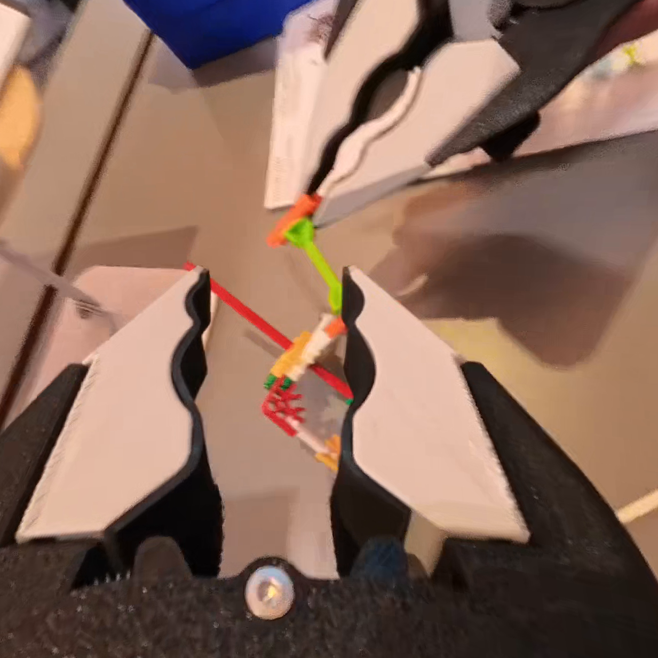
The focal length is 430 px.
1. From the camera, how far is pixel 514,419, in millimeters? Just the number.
84
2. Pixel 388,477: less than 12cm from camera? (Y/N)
Y
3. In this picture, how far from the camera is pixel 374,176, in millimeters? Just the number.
180
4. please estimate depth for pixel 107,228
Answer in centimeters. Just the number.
38.8
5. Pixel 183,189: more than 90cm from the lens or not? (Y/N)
N
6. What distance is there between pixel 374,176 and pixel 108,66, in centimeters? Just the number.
47.5
